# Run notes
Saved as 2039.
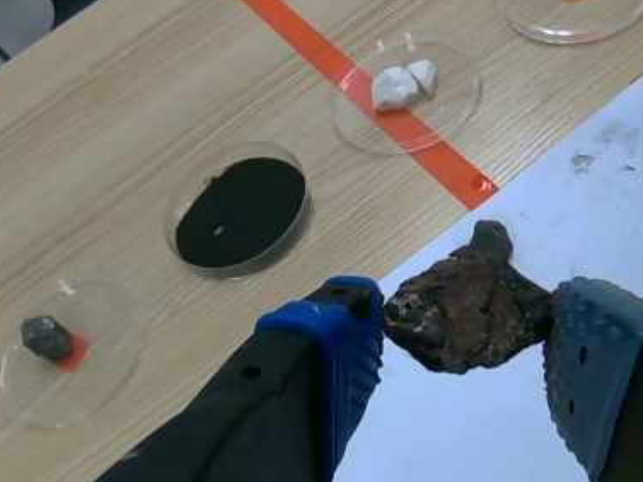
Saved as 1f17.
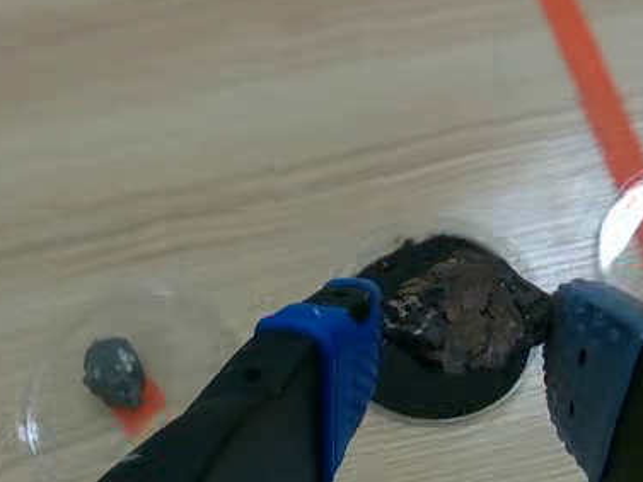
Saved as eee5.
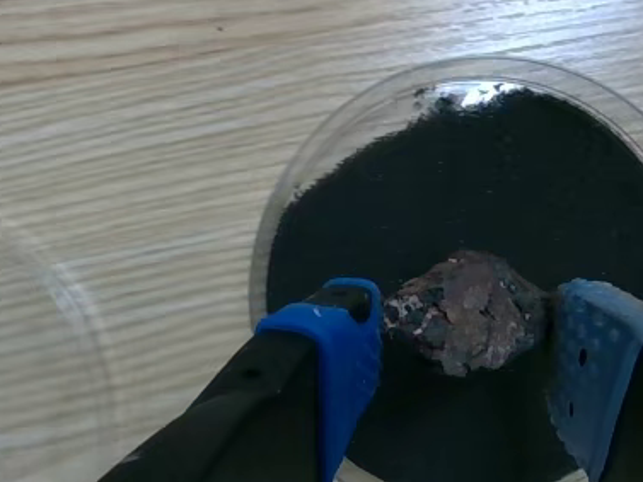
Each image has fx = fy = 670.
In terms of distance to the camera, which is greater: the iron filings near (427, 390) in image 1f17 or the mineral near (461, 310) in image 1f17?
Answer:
The iron filings
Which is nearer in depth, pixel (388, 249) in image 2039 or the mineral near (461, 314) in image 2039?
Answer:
The mineral near (461, 314) in image 2039
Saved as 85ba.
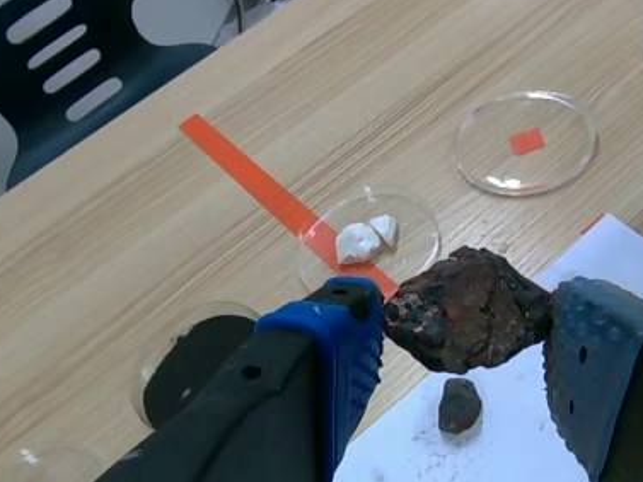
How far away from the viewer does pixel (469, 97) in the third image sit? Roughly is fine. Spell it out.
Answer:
Six inches
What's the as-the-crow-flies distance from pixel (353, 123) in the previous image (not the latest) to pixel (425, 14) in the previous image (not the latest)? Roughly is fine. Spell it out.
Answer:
One inch
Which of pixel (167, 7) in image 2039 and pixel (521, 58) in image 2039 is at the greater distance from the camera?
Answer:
Pixel (167, 7) in image 2039
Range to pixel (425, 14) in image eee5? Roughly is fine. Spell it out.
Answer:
Six inches
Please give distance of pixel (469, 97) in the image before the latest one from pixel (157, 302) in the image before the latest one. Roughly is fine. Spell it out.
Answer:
Three inches
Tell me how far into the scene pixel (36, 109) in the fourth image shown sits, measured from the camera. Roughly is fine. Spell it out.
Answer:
Forty-six inches
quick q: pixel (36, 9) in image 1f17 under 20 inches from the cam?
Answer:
Yes
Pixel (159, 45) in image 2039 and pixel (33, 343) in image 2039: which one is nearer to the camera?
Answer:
Pixel (33, 343) in image 2039
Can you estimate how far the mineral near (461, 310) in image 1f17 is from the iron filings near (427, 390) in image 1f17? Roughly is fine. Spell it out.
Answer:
Five inches
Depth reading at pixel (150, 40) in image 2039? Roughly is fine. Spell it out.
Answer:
Twenty-one inches
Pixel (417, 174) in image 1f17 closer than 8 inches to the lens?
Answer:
No
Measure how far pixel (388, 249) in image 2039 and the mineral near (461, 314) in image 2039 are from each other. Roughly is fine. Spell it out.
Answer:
Nine inches
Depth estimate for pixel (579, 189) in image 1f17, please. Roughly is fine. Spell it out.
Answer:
Twelve inches
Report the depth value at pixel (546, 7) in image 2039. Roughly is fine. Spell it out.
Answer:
Seventeen inches
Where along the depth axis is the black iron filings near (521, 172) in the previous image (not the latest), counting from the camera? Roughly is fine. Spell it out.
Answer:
Six inches
